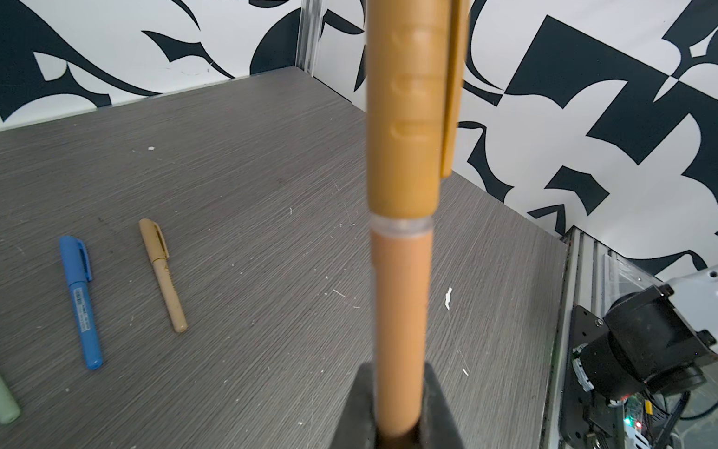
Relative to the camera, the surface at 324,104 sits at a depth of 26 in.
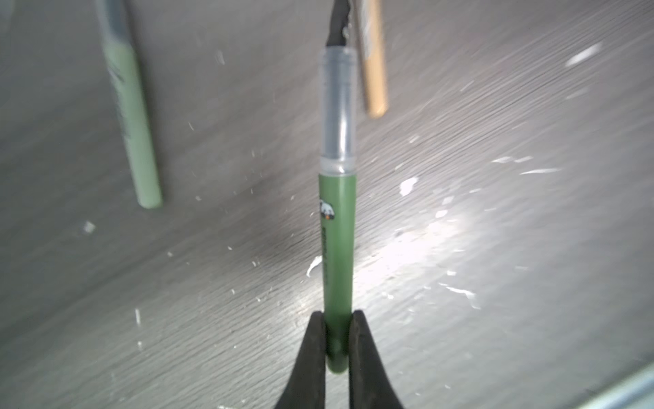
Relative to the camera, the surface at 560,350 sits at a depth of 7 in.
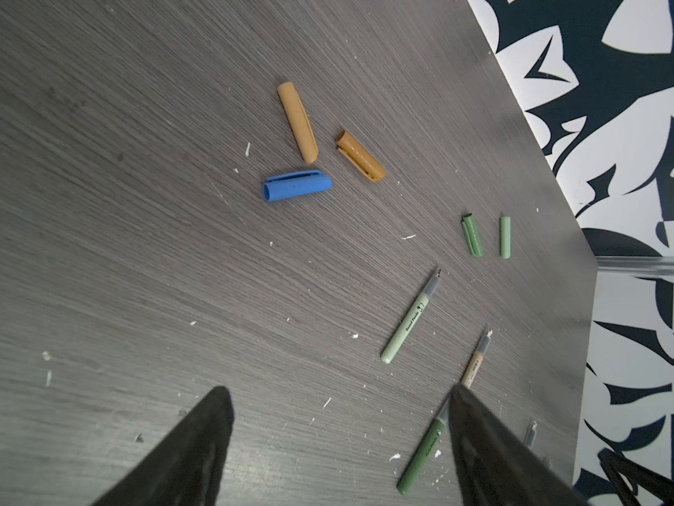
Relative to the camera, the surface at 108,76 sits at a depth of 6 in.
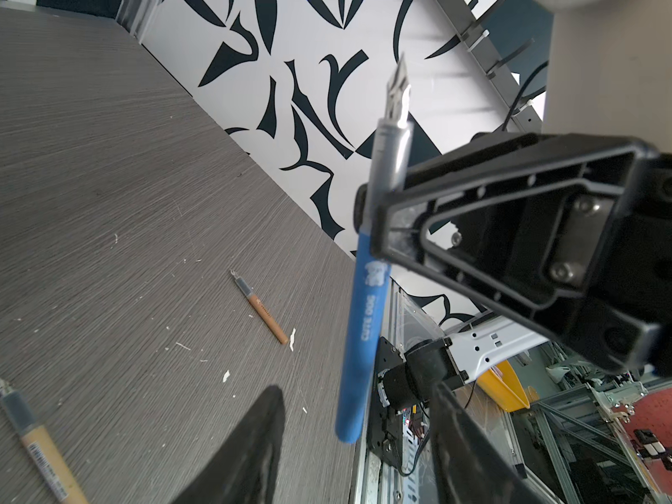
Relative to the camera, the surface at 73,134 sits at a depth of 14 in.
